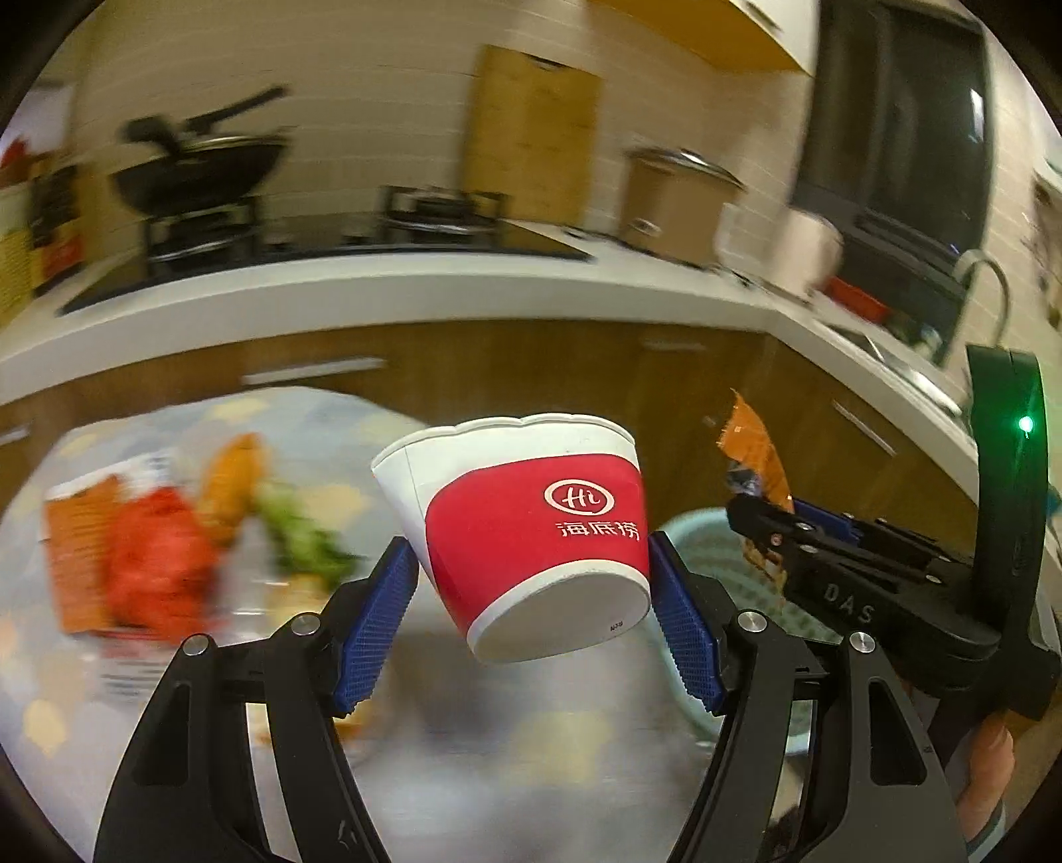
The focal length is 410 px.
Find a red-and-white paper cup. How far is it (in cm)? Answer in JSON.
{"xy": [525, 526], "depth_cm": 9.4}
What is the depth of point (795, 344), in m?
0.611
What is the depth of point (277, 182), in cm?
60.8
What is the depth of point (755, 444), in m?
0.169
